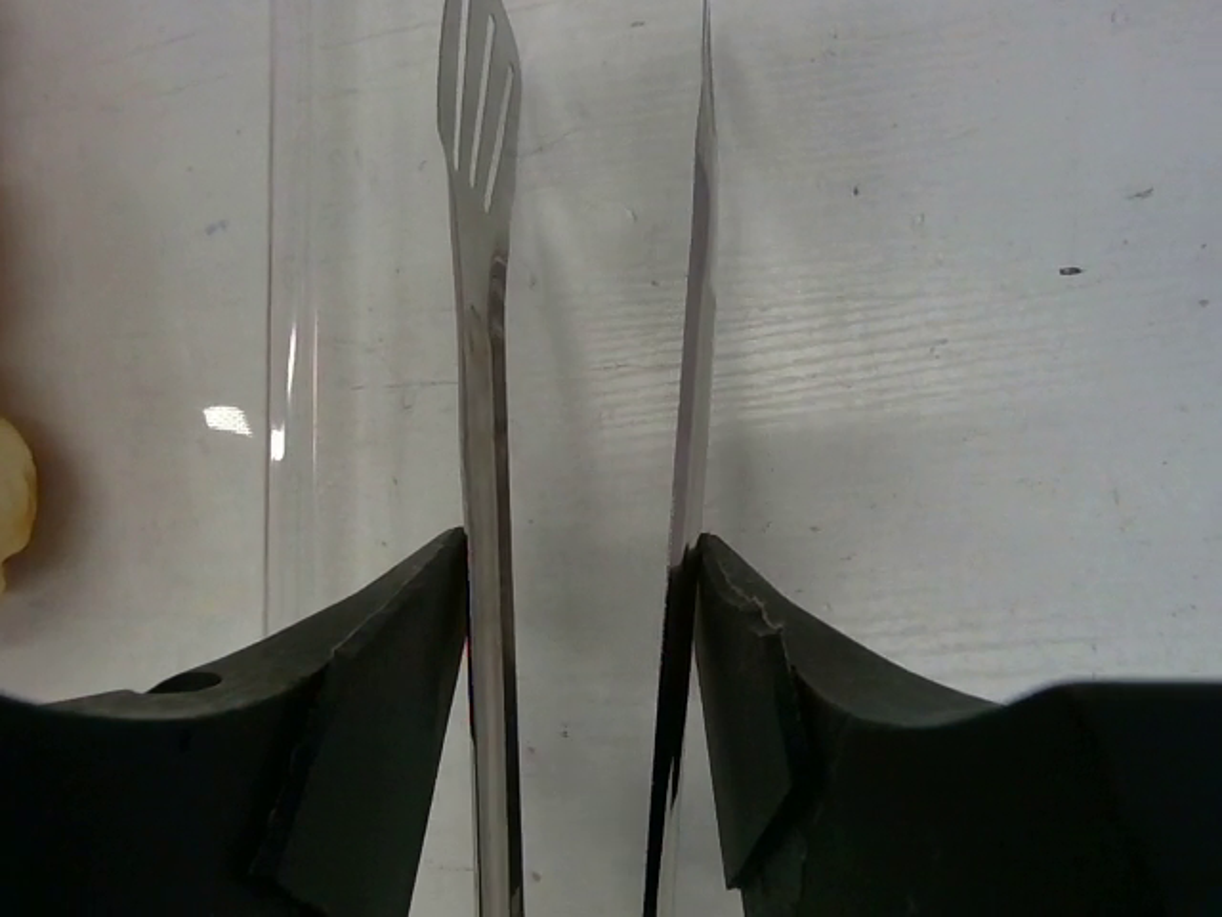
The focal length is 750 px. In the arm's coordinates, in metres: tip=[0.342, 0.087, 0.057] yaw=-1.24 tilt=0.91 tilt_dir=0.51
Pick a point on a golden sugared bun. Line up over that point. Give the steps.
Golden sugared bun: pixel (20, 482)
Spot straight below the gripper: (623, 534)
Error right in the image ≈ -0.173 m
Error up in the image ≈ 0.011 m
Image right, in the arm's axes = (cos(yaw), sin(yaw)) = (cos(-1.24), sin(-1.24)) = (0.325, -0.946)
Image up, in the arm's axes = (-sin(yaw), cos(yaw)) = (0.946, 0.325)
Move = error right · image right + error up · image up = -0.173 · (0.325, -0.946) + 0.011 · (0.946, 0.325) = (-0.046, 0.167) m
Target = tip + move = (0.342, 0.087) + (-0.046, 0.167) = (0.296, 0.254) m
Distance to move = √((-0.046)² + 0.167²) = 0.173 m
Lined up before moving (within 0.02 m)? 0.173 ≥ 0.02, so no
